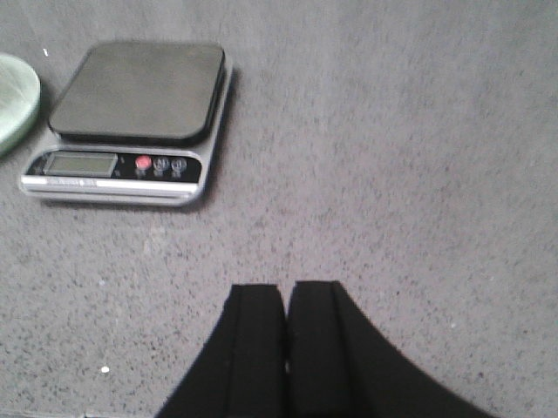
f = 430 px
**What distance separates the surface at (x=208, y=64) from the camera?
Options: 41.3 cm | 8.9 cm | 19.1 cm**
41.3 cm

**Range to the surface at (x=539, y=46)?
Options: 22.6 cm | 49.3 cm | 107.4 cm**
49.3 cm

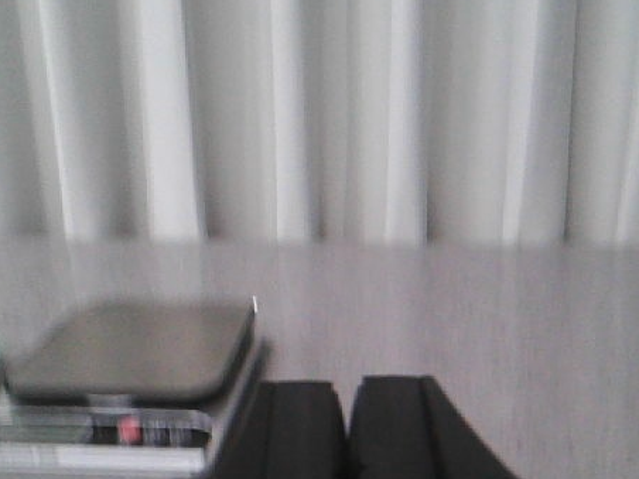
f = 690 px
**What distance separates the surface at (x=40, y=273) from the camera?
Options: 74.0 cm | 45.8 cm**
74.0 cm

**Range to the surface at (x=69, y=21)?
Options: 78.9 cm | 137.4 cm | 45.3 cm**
78.9 cm

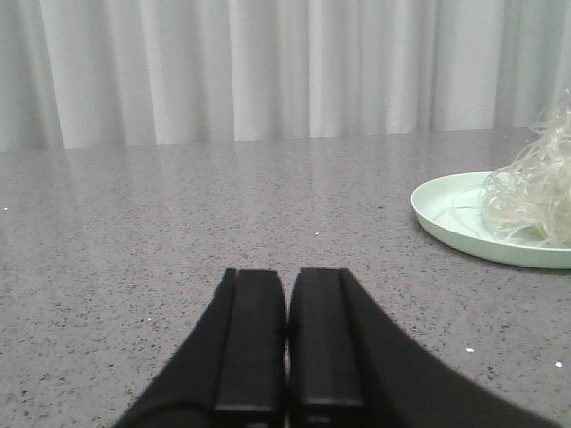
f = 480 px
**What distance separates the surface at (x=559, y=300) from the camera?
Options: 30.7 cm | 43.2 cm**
30.7 cm

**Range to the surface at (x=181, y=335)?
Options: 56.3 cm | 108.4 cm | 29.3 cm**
29.3 cm

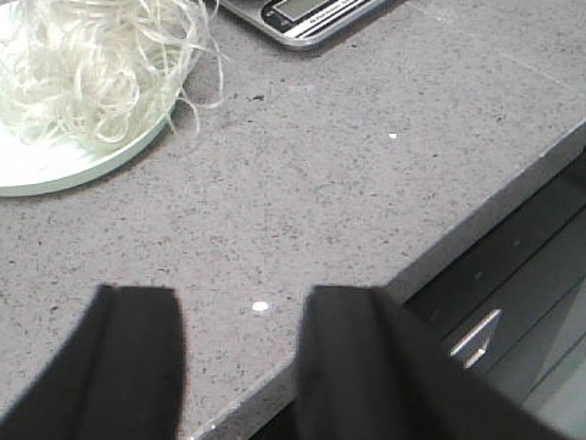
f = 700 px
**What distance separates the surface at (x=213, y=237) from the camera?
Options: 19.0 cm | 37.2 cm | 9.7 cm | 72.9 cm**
37.2 cm

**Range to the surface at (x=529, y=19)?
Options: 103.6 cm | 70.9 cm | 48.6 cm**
48.6 cm

